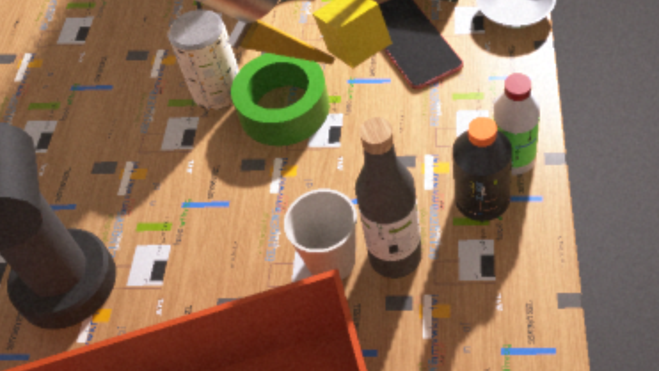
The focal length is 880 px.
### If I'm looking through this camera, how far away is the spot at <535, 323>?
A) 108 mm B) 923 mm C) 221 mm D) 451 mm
B

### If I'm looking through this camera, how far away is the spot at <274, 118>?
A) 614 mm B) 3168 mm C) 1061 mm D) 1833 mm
C

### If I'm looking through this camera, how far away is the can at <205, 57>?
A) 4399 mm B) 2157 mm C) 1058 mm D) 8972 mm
C

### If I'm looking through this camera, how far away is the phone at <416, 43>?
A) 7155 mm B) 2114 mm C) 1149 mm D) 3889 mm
C

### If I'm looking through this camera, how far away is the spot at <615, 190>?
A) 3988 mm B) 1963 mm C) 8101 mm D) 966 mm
B

